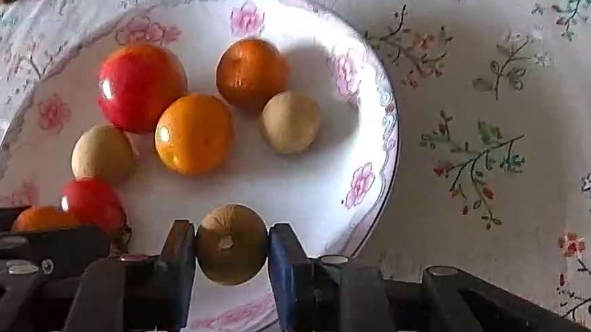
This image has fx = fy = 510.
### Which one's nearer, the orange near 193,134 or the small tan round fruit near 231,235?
The small tan round fruit.

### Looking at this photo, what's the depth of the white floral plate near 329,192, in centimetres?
About 19.8cm.

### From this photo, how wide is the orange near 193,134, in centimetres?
About 3.3cm.

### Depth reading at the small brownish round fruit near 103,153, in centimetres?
About 22.1cm.

